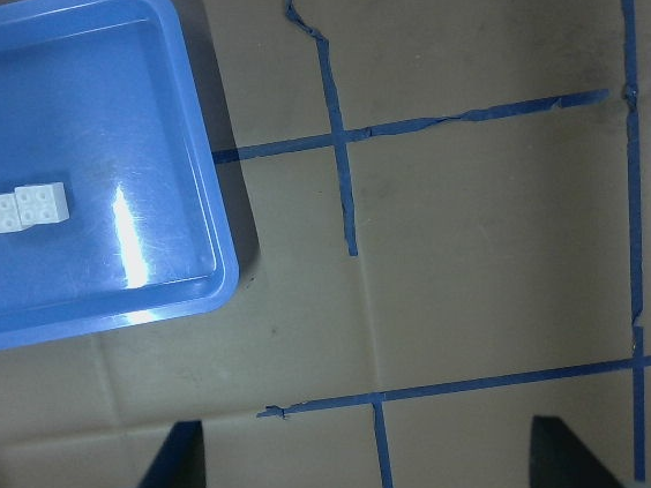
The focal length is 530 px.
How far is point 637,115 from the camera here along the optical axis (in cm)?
42.6

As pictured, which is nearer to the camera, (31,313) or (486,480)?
(31,313)

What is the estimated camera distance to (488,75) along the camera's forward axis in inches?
16.58

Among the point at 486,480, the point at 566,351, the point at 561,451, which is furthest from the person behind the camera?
the point at 486,480

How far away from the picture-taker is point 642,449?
19.71 inches

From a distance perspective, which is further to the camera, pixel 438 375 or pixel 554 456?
pixel 438 375

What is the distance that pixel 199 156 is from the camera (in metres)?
0.415

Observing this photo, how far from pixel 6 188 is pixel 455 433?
0.455m

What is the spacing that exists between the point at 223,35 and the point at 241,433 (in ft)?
1.163

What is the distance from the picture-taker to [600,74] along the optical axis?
41.9 cm

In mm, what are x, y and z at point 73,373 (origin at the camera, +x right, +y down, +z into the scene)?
(-233, 120, 497)

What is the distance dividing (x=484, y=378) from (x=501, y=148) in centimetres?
20.8

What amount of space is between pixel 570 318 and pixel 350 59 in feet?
0.964

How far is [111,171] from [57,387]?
8.40 inches

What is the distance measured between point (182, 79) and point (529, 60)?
0.270 metres

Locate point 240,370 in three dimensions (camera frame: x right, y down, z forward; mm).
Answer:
(-77, 116, 491)

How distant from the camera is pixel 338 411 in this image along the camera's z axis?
1.635ft

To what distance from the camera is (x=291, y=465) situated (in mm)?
514

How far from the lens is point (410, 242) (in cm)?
45.7

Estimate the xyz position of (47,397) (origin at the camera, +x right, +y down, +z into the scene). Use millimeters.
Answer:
(-260, 144, 504)

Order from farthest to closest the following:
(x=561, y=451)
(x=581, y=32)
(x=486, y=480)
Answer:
(x=486, y=480) > (x=581, y=32) > (x=561, y=451)

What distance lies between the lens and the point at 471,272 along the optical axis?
46.2 cm

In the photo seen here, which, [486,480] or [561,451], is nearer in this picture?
[561,451]
